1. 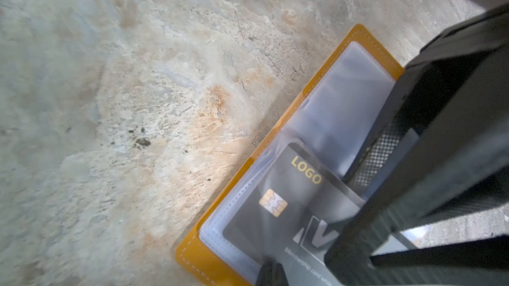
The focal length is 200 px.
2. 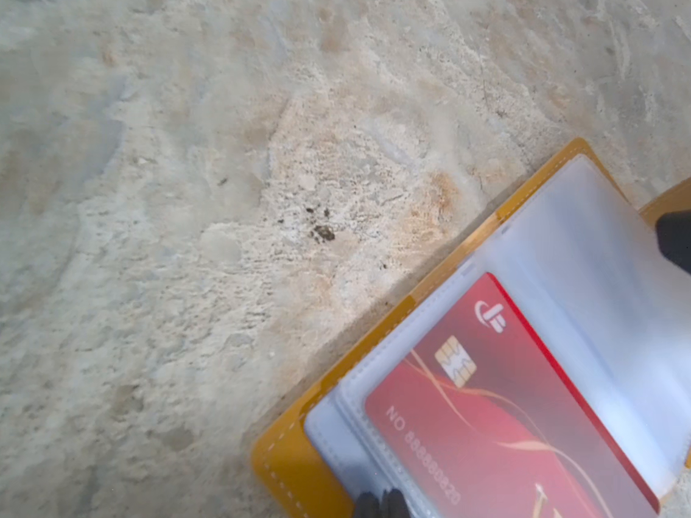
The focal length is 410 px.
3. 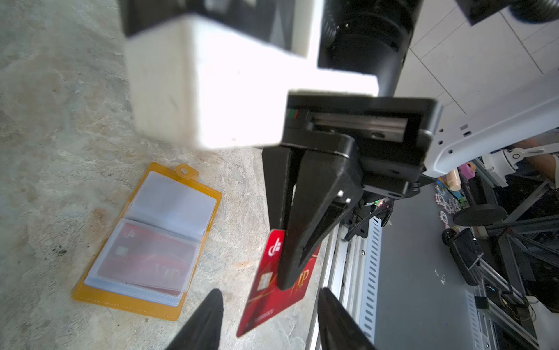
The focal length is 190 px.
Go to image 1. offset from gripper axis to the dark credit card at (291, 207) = 1.1 cm right, 2.7 cm up
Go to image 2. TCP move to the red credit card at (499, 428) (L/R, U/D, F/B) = 3.3 cm right, 0.5 cm up, 1.9 cm forward
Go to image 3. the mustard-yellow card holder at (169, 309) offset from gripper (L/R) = 11.4 cm left
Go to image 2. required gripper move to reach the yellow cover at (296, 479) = 1.8 cm left, 0.6 cm up, 0.5 cm forward
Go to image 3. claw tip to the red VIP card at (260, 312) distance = 2.3 cm
